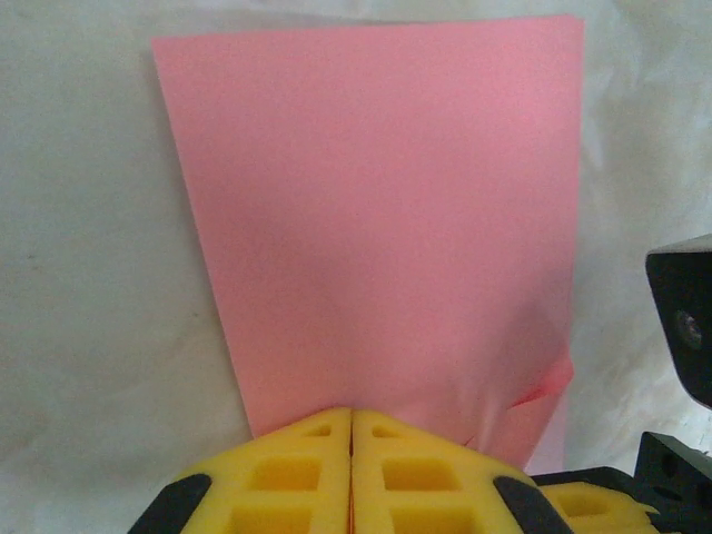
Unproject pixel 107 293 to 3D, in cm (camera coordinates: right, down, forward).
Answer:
(-3.6, 0.3, 6.4)

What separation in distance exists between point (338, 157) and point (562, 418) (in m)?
0.120

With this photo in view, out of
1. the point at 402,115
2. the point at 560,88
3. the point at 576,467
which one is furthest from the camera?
the point at 576,467

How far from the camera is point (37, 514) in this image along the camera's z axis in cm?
6.7

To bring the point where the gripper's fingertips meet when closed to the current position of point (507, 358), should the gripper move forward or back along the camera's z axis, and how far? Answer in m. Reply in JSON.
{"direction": "forward", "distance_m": 0.025}

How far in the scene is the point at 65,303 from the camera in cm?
6.2

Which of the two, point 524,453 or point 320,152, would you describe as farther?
point 524,453

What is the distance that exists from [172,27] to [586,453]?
18.2 centimetres

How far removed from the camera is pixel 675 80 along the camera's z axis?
131mm

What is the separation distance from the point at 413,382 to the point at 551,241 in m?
0.054

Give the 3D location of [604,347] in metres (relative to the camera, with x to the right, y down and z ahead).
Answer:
(0.087, 0.026, 0.148)

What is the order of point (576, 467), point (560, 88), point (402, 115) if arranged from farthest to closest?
point (576, 467) > point (560, 88) > point (402, 115)

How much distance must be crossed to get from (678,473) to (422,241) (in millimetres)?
102

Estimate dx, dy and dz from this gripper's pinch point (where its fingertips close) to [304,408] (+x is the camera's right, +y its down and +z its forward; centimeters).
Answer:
(-1.0, -0.7, -0.7)

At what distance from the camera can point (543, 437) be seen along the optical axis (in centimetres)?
14.0

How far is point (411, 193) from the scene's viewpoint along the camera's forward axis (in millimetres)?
89

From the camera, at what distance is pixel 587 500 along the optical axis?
10.8 centimetres

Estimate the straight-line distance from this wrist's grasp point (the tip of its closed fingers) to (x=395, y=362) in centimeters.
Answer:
1.7

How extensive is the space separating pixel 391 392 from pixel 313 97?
2.51 inches

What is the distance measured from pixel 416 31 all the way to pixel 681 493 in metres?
0.136

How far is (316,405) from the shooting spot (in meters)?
0.088

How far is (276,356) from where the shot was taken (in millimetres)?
81

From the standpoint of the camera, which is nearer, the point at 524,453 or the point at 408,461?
the point at 408,461

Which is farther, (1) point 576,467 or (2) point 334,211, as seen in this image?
(1) point 576,467

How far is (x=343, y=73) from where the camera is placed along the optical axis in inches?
2.96

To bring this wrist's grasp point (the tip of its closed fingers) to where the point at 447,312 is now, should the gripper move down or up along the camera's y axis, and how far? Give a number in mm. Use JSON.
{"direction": "up", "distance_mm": 25}

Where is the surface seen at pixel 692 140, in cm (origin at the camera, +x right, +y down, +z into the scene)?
(11.6, -4.4, 14.6)
